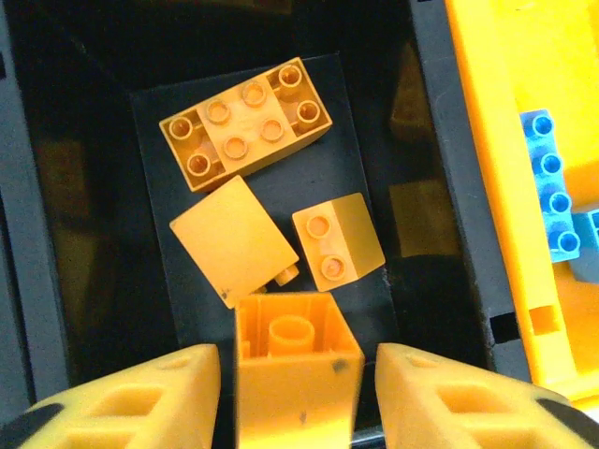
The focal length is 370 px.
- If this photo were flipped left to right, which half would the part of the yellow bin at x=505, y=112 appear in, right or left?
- left
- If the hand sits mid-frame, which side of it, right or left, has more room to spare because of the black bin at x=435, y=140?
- left
